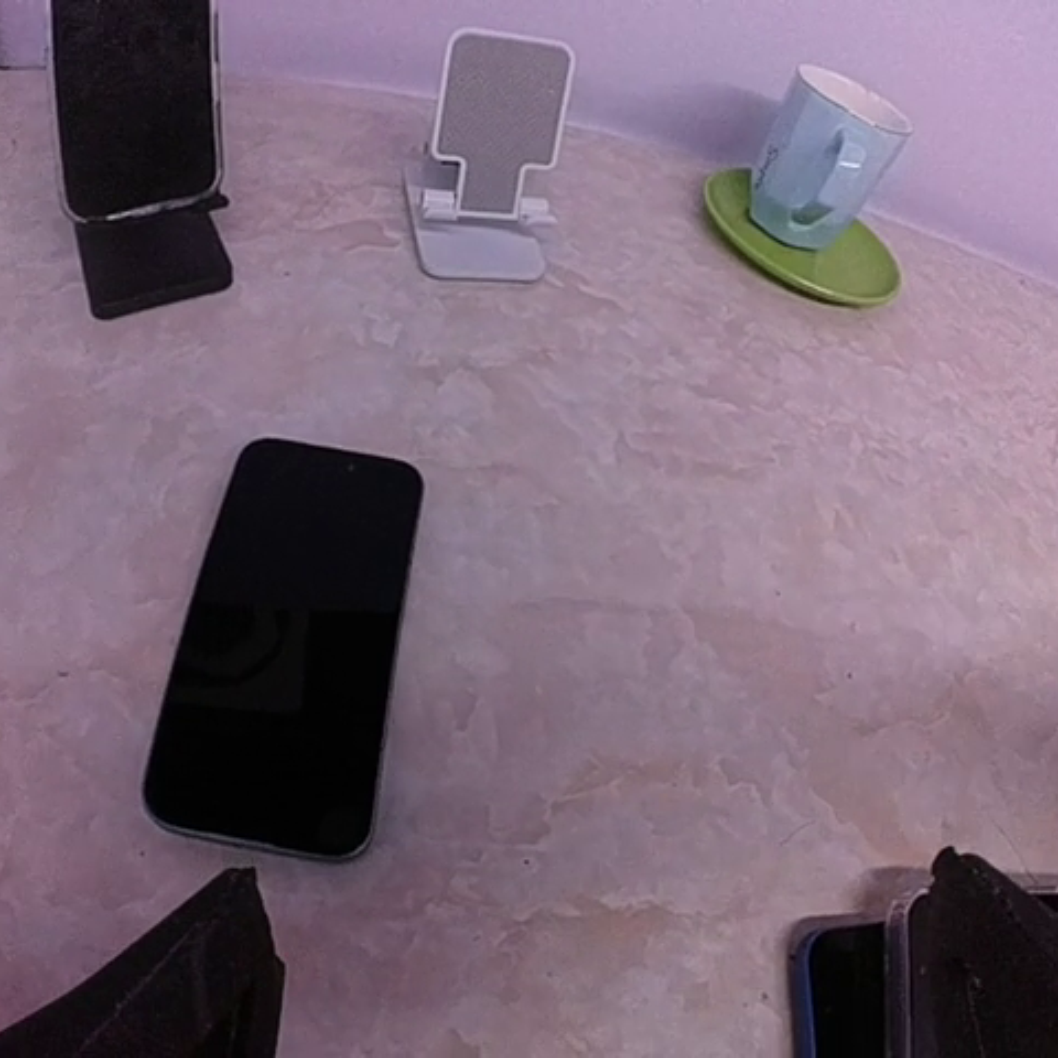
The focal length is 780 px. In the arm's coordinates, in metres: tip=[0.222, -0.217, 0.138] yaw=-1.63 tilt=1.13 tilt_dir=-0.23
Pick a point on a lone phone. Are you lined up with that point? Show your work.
Lone phone: at (289, 640)
Spot straight below the gripper: (446, 976)
Error right in the image: about -0.058 m
Error up in the image: about 0.098 m
Image right, in the arm's axes = (cos(yaw), sin(yaw)) = (cos(-1.63), sin(-1.63)) = (-0.059, -0.998)
Image up, in the arm's axes = (-sin(yaw), cos(yaw)) = (0.998, -0.059)
Move = error right * image right + error up * image up = -0.058 * (-0.059, -0.998) + 0.098 * (0.998, -0.059) = (0.101, 0.052) m
Goal = tip + move = (0.222, -0.217) + (0.101, 0.052) = (0.323, -0.165) m
Length of the move = sqrt(0.101^2 + 0.052^2) = 0.114 m
Lined up (within 0.02 m)? 0.114 >= 0.02, so no
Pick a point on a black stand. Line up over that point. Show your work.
Black stand: at (148, 261)
Spot straight below the gripper: (446, 976)
Error right in the image: about -0.171 m
Error up in the image: about 0.273 m
Image right, in the arm's axes = (cos(yaw), sin(yaw)) = (cos(-1.63), sin(-1.63)) = (-0.059, -0.998)
Image up, in the arm's axes = (-sin(yaw), cos(yaw)) = (0.998, -0.059)
Move = error right * image right + error up * image up = -0.171 * (-0.059, -0.998) + 0.273 * (0.998, -0.059) = (0.283, 0.155) m
Goal = tip + move = (0.222, -0.217) + (0.283, 0.155) = (0.505, -0.062) m
Length of the move = sqrt(0.283^2 + 0.155^2) = 0.323 m
Already lined up (within 0.02 m)? 0.323 >= 0.02, so no
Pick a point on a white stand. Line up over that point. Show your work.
White stand: at (483, 159)
Spot straight below the gripper: (446, 976)
Error right in the image: about -0.025 m (measured in the arm's xy plane; from this camera angle, the point appears right of the landing spot)
Error up in the image: about 0.342 m
Image right, in the arm's axes = (cos(yaw), sin(yaw)) = (cos(-1.63), sin(-1.63)) = (-0.059, -0.998)
Image up, in the arm's axes = (-sin(yaw), cos(yaw)) = (0.998, -0.059)
Move = error right * image right + error up * image up = -0.025 * (-0.059, -0.998) + 0.342 * (0.998, -0.059) = (0.343, 0.005) m
Goal = tip + move = (0.222, -0.217) + (0.343, 0.005) = (0.565, -0.212) m
Length of the move = sqrt(0.343^2 + 0.005^2) = 0.343 m
Already lined up (within 0.02 m)? 0.343 >= 0.02, so no
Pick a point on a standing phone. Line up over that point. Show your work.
Standing phone: at (131, 100)
Spot straight below the gripper: (446, 976)
Error right in the image: about -0.183 m
Error up in the image: about 0.280 m
Image right, in the arm's axes = (cos(yaw), sin(yaw)) = (cos(-1.63), sin(-1.63)) = (-0.059, -0.998)
Image up, in the arm's axes = (-sin(yaw), cos(yaw)) = (0.998, -0.059)
Move = error right * image right + error up * image up = -0.183 * (-0.059, -0.998) + 0.280 * (0.998, -0.059) = (0.290, 0.166) m
Goal = tip + move = (0.222, -0.217) + (0.290, 0.166) = (0.512, -0.051) m
Length of the move = sqrt(0.290^2 + 0.166^2) = 0.334 m
Already lined up (within 0.02 m)? 0.334 >= 0.02, so no
